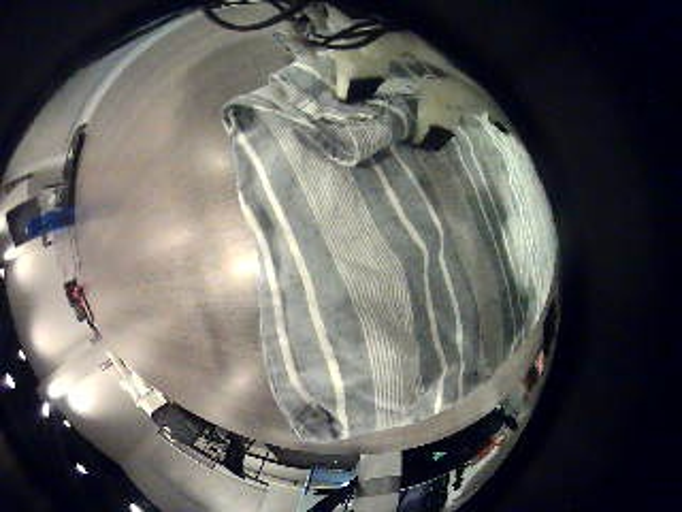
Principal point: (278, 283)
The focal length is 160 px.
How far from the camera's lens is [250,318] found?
0.108m

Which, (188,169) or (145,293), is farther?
(145,293)

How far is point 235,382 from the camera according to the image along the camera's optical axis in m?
0.145

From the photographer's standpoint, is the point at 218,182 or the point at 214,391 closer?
the point at 218,182

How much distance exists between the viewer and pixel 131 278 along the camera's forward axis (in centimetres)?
15.4

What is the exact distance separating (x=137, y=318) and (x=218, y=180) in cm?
22.9

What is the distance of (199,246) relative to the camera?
0.102 metres

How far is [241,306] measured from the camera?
4.19 inches

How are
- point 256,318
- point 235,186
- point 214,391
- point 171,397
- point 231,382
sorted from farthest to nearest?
point 171,397 → point 214,391 → point 231,382 → point 256,318 → point 235,186

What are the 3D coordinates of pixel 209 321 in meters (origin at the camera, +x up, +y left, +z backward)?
(-0.030, 0.055, -0.123)

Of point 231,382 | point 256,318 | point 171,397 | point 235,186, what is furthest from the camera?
point 171,397

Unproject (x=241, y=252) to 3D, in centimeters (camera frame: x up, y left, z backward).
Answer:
(1.9, 2.1, -9.3)

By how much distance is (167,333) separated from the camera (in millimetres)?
160

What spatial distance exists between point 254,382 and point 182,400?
0.251 metres

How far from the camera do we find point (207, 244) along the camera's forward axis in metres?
0.099

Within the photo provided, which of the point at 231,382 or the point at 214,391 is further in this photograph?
the point at 214,391

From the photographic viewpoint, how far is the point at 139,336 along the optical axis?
8.07 inches

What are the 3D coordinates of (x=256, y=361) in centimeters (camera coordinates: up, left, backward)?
(-6.3, 1.7, -12.1)

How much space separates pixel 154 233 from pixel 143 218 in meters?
0.024

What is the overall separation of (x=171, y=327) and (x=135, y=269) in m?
0.080

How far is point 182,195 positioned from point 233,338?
0.375ft

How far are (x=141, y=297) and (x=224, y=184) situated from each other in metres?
0.171

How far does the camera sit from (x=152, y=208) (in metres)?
0.106
